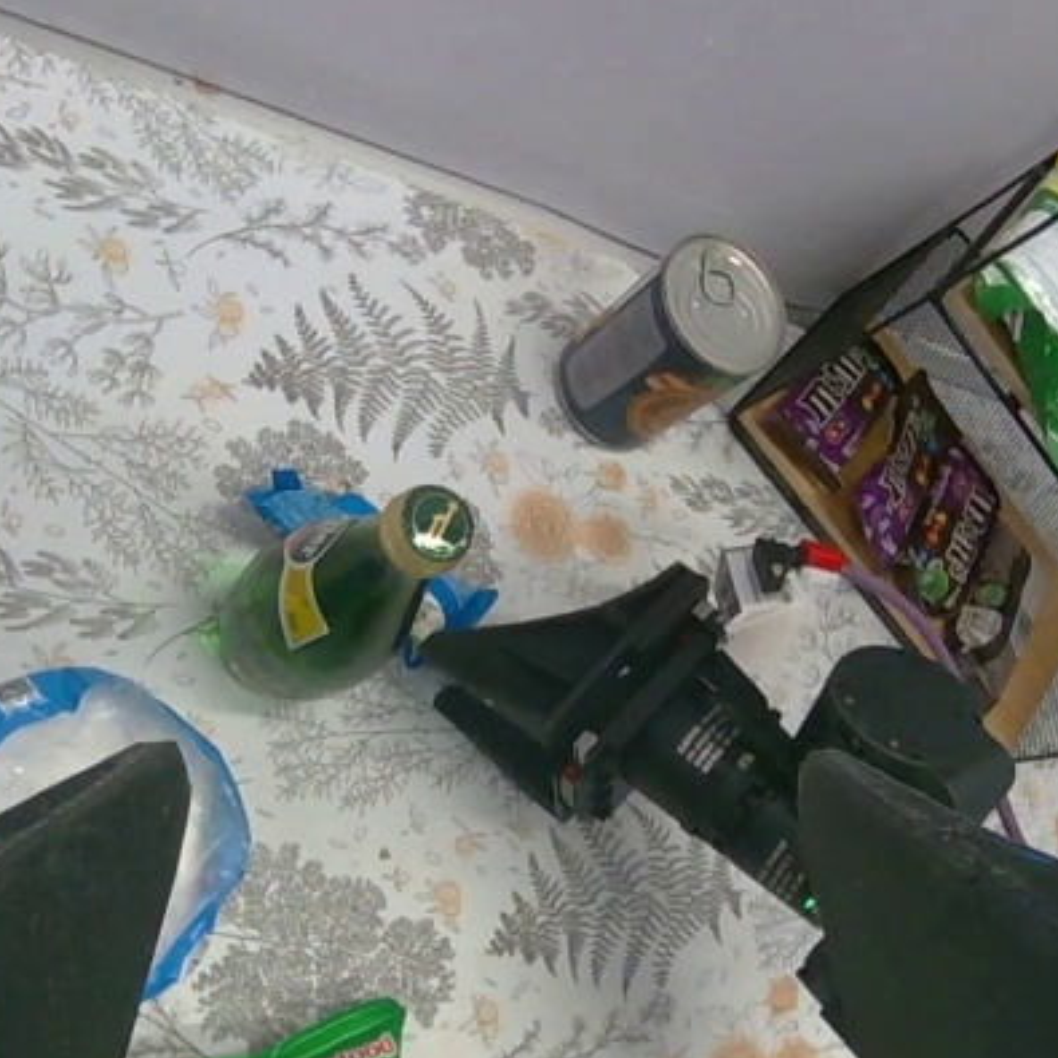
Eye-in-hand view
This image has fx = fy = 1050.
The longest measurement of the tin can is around 126 millimetres.
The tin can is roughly 68 millimetres across.
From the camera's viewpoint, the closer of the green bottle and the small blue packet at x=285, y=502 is the green bottle.
